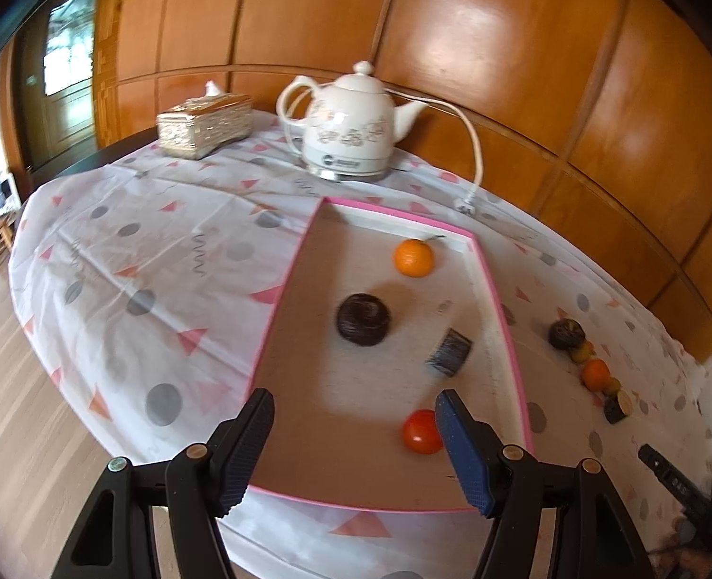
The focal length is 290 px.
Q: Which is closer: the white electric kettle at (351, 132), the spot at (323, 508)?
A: The spot at (323, 508)
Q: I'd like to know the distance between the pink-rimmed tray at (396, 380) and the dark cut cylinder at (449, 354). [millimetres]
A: Approximately 44 mm
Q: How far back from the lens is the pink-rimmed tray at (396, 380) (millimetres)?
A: Approximately 205 mm
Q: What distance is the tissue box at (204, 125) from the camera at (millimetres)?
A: Approximately 406 mm
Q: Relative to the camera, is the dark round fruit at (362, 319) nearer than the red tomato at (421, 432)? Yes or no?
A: No
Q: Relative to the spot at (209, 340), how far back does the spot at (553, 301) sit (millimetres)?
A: Approximately 149 mm
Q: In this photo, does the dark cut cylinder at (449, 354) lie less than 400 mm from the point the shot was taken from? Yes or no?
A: Yes
